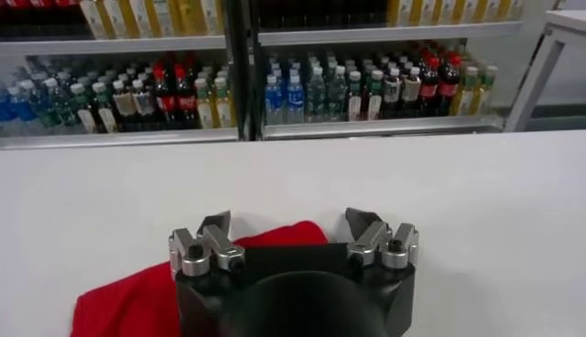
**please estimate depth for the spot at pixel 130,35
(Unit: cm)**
92.6 cm

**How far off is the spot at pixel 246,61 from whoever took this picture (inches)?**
37.1 in

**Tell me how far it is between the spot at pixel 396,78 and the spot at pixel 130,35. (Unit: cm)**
87.7 cm

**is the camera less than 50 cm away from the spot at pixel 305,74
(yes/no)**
no

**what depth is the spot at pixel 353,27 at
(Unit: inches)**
37.4 in

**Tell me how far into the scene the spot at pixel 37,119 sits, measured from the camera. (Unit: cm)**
102.5 cm

